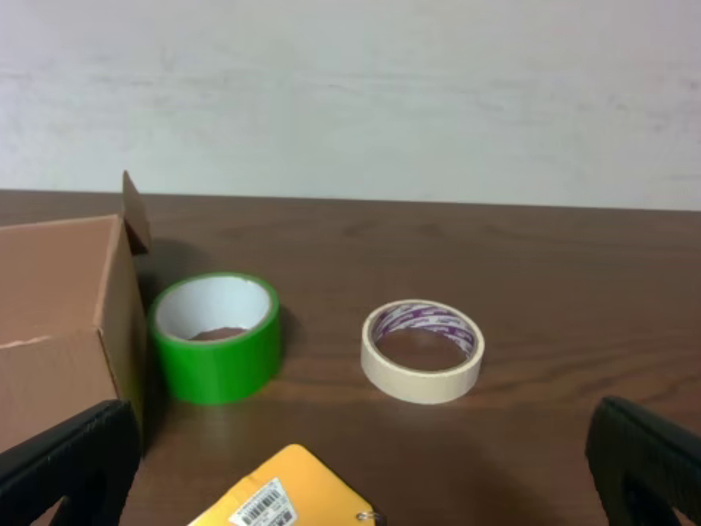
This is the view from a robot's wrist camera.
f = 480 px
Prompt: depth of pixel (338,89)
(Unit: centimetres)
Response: 55.5 cm

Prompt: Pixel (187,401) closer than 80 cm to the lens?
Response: Yes

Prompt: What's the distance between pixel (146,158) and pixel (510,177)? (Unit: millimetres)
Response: 464 mm

